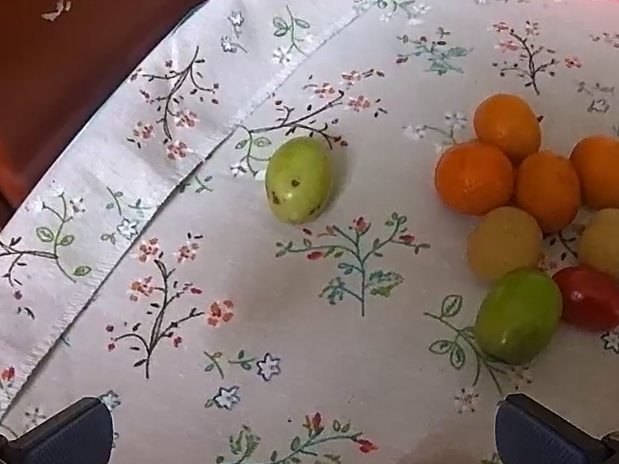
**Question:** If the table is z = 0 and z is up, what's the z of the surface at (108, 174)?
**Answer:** 0.02 m

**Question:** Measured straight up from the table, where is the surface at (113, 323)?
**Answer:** 0.00 m

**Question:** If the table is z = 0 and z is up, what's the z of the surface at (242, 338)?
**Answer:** 0.00 m

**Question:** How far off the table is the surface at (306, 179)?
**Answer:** 0.02 m

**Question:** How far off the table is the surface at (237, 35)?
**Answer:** 0.02 m

